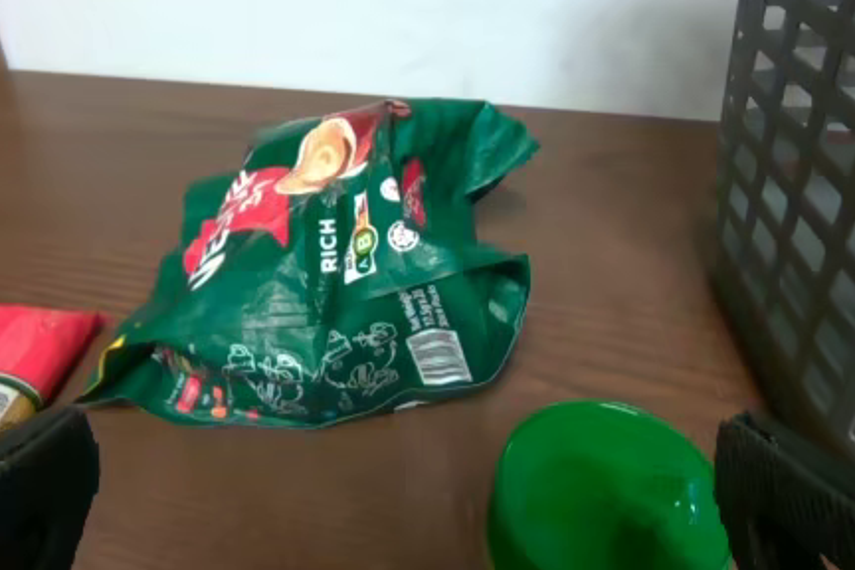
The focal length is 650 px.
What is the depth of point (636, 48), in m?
0.565
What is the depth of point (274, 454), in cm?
28.9
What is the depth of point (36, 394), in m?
0.296
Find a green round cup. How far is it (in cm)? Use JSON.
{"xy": [604, 505], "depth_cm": 18.0}
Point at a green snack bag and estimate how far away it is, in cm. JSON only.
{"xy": [331, 313], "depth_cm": 27.2}
